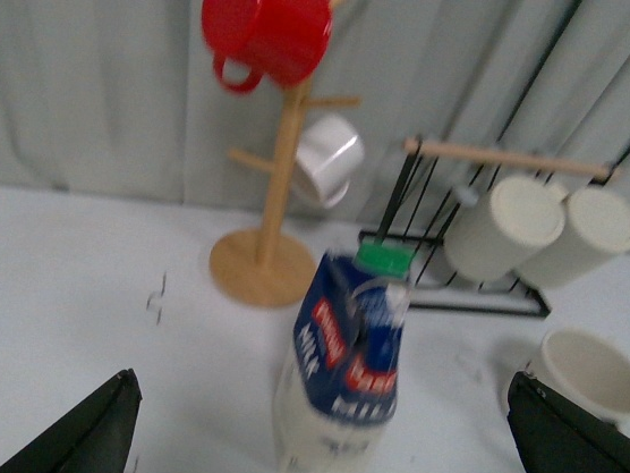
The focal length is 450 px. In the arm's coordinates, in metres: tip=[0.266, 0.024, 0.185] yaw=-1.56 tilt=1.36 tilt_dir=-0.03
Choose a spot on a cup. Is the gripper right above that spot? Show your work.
Cup: at (592, 370)
Spot straight below the gripper: below the picture
Gap right in the picture ≈ 0.338 m
Gap up in the picture ≈ 0.197 m
Picture right, in the arm's axes = (cos(yaw), sin(yaw)) = (cos(-1.56), sin(-1.56)) = (0.011, -1.000)
Picture up, in the arm's axes = (-sin(yaw), cos(yaw)) = (1.000, 0.011)
Move = gap right × picture right + gap up × picture up = 0.338 × (0.011, -1.000) + 0.197 × (1.000, 0.011) = (0.201, -0.336) m
Goal = tip + move = (0.266, 0.024) + (0.201, -0.336) = (0.467, -0.312) m
Length of the move = √(0.201² + (-0.336)²) = 0.392 m
Lined up (within 0.02 m)? 0.392 ≥ 0.02, so no
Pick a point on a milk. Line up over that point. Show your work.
Milk: at (349, 363)
Spot straight below the gripper: below the picture
Gap right in the picture ≈ 0.055 m
Gap up in the picture ≈ 0.096 m
Picture right, in the arm's axes = (cos(yaw), sin(yaw)) = (cos(-1.56), sin(-1.56)) = (0.011, -1.000)
Picture up, in the arm's axes = (-sin(yaw), cos(yaw)) = (1.000, 0.011)
Move = gap right × picture right + gap up × picture up = 0.055 × (0.011, -1.000) + 0.096 × (1.000, 0.011) = (0.097, -0.054) m
Goal = tip + move = (0.266, 0.024) + (0.097, -0.054) = (0.363, -0.030) m
Length of the move = √(0.097² + (-0.054)²) = 0.111 m
Lined up to begin with (within 0.02 m)? 0.111 ≥ 0.02, so no
